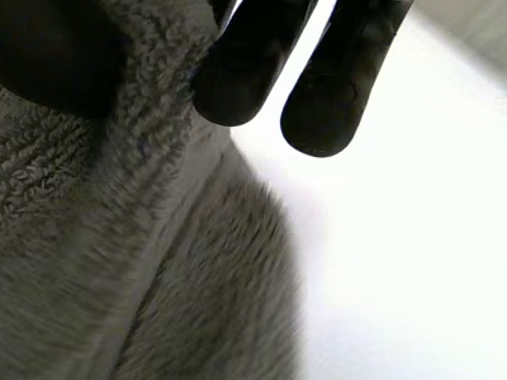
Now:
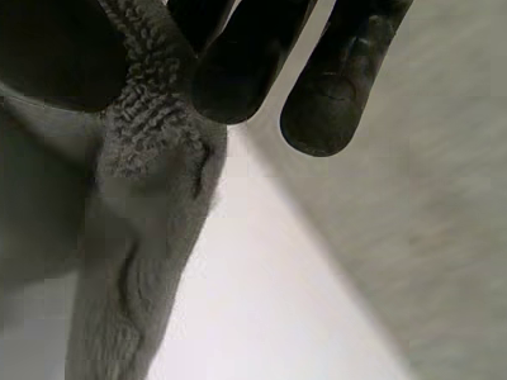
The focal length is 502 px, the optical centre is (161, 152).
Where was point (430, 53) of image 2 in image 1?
out of view
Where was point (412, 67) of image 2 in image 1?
out of view
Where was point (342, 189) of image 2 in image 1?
out of view
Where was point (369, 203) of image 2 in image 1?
out of view
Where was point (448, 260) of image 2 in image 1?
out of view
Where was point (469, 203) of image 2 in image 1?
out of view
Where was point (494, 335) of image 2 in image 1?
out of view
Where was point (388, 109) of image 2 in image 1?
out of view
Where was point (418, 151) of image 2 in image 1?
out of view
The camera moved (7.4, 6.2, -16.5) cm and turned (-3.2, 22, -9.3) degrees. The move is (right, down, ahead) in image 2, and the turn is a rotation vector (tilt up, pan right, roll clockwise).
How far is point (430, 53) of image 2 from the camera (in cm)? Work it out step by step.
Match in image 1: out of view, so can't triangulate
Depth: about 59.6 cm
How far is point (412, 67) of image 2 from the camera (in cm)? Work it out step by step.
Match in image 1: out of view, so can't triangulate
Depth: about 60.8 cm
